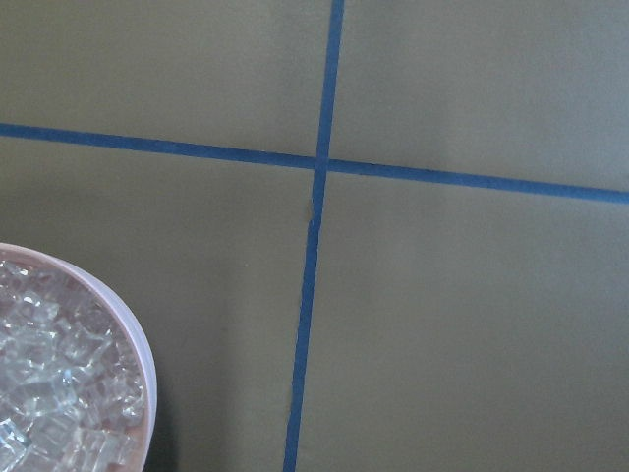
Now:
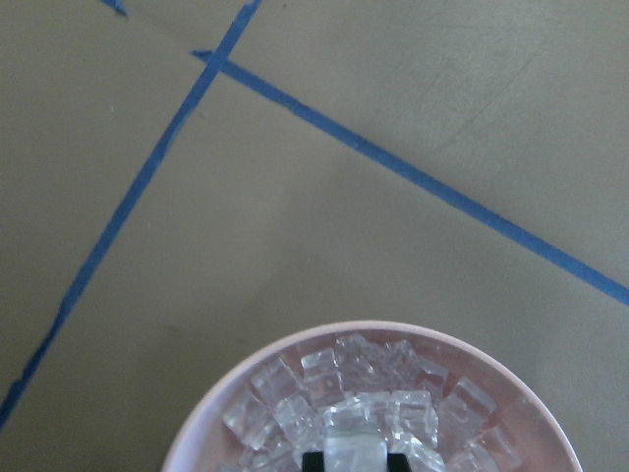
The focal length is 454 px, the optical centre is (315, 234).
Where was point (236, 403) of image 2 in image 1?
out of view
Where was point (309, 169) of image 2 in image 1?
out of view
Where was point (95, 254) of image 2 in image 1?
out of view
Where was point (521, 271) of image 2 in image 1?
[124, 169]
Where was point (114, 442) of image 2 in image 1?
out of view
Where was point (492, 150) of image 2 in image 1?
[61, 83]
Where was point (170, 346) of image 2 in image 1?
out of view
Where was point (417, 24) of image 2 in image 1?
out of view
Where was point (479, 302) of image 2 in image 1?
[101, 207]
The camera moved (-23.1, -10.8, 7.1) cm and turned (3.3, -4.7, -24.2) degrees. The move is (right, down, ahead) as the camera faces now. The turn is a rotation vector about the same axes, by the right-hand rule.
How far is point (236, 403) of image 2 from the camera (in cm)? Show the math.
Match in image 1: out of view, so can't triangulate
Depth by eye ≈ 25.5 cm
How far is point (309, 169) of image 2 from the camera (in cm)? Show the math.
Match in image 1: out of view, so can't triangulate
Depth by eye ≈ 31.4 cm
